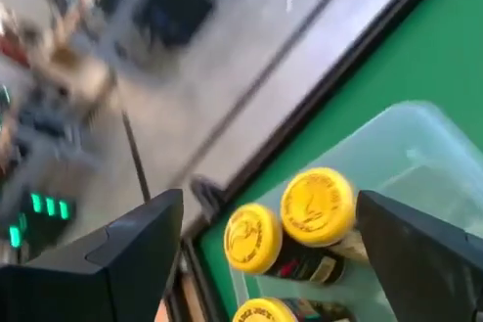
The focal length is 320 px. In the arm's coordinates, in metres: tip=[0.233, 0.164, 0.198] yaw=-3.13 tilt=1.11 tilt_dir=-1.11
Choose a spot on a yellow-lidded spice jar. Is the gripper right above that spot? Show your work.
Yellow-lidded spice jar: at (262, 250)
Going straight down, the gripper lands at: (425, 288)
Offset right in the picture ≈ -0.069 m
Offset up in the picture ≈ 0.018 m
Picture right, in the arm's axes = (cos(yaw), sin(yaw)) = (cos(-3.13), sin(-3.13)) = (-1.000, -0.012)
Picture up, in the arm's axes = (-sin(yaw), cos(yaw)) = (0.012, -1.000)
Move = offset right × picture right + offset up × picture up = -0.069 × (-1.000, -0.012) + 0.018 × (0.012, -1.000) = (0.069, -0.017) m
Target = tip + move = (0.233, 0.164) + (0.069, -0.017) = (0.302, 0.147) m
Distance to move = √(0.069² + (-0.017)²) = 0.071 m
Lined up (within 0.02 m)? 0.071 ≥ 0.02, so no
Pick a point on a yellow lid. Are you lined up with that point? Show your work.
Yellow lid: at (319, 199)
Going straight down, the gripper lands at: (425, 288)
Offset right in the picture ≈ -0.021 m
Offset up in the picture ≈ 0.039 m
Picture right, in the arm's axes = (cos(yaw), sin(yaw)) = (cos(-3.13), sin(-3.13)) = (-1.000, -0.012)
Picture up, in the arm's axes = (-sin(yaw), cos(yaw)) = (0.012, -1.000)
Move = offset right × picture right + offset up × picture up = -0.021 × (-1.000, -0.012) + 0.039 × (0.012, -1.000) = (0.021, -0.039) m
Target = tip + move = (0.233, 0.164) + (0.021, -0.039) = (0.254, 0.125) m
Distance to move = √(0.021² + (-0.039)²) = 0.044 m
Lined up (within 0.02 m)? 0.044 ≥ 0.02, so no
